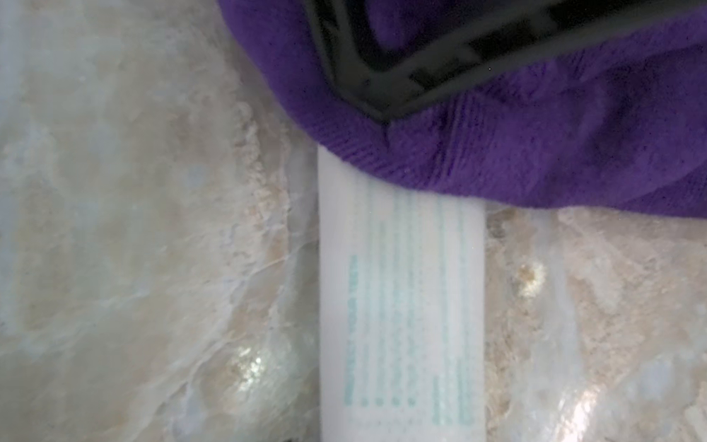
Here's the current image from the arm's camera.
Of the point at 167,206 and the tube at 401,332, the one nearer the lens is the tube at 401,332.
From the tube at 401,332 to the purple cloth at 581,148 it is 5 cm.
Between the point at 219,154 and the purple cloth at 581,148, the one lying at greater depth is the point at 219,154.
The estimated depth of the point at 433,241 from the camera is 9 cm.
